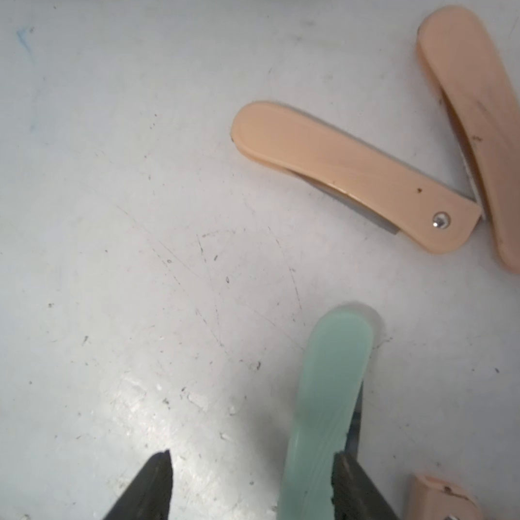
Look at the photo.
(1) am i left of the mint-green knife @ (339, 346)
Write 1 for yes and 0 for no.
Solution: 1
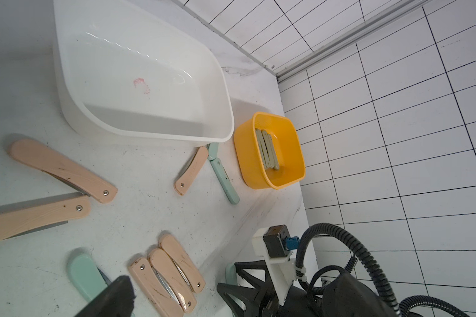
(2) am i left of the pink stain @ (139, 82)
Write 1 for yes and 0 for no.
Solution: 0
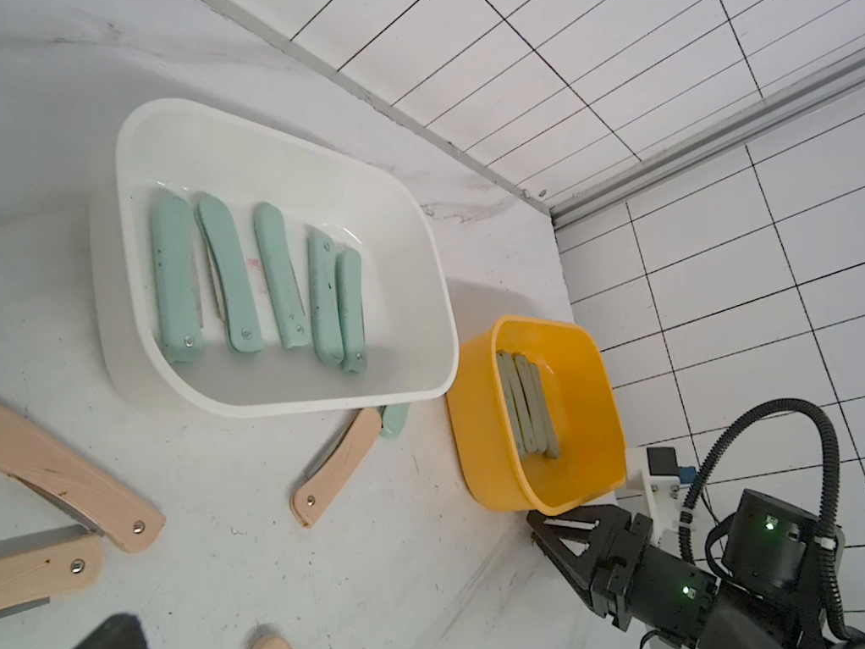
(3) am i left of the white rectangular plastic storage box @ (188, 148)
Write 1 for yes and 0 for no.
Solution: 0
